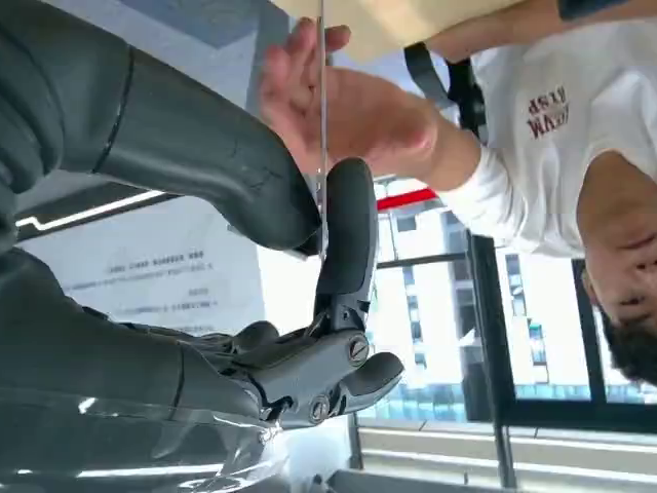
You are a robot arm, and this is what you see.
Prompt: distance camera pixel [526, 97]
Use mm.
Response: 718 mm.

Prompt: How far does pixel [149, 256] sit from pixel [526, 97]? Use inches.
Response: 136.6 in.

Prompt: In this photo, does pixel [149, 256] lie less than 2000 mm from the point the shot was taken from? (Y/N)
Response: N.

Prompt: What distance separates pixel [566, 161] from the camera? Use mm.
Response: 691 mm.

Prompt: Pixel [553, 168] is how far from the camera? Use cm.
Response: 70.3 cm.

